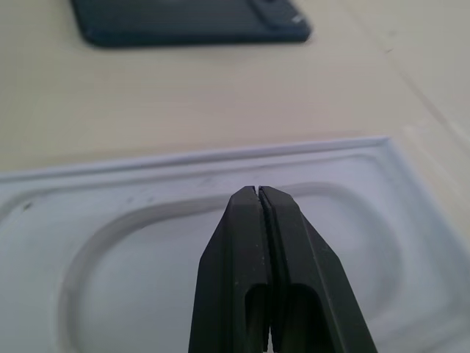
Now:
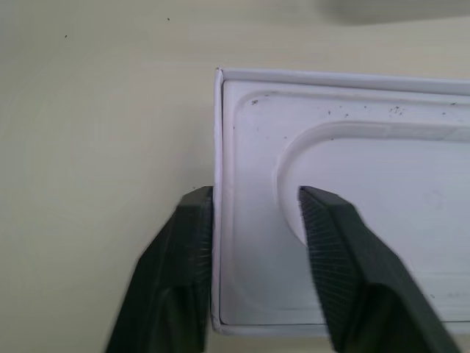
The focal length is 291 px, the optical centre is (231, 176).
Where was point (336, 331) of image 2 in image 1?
on the gripper
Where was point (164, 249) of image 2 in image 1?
on the gripper
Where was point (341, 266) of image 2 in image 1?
on the gripper
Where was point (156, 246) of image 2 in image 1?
on the gripper
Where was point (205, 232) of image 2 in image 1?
on the gripper
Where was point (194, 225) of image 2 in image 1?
on the gripper
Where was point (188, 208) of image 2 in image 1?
on the gripper
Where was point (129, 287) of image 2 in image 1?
on the gripper
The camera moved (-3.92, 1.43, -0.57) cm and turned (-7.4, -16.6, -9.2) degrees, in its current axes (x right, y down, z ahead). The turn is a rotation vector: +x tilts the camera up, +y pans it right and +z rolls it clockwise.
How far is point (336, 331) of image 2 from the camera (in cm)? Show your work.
Match in image 1: it moves with the camera, so can't triangulate
Depth by eye ≈ 6.8 cm
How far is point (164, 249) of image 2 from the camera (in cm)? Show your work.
Match in image 1: it moves with the camera, so can't triangulate
Depth by eye ≈ 6.7 cm
